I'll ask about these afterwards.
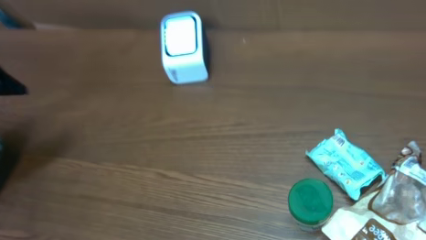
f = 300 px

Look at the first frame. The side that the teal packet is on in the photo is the right.
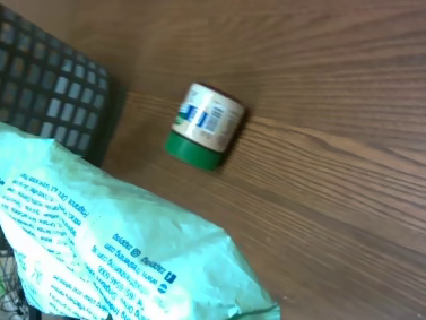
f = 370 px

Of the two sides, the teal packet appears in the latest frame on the left.
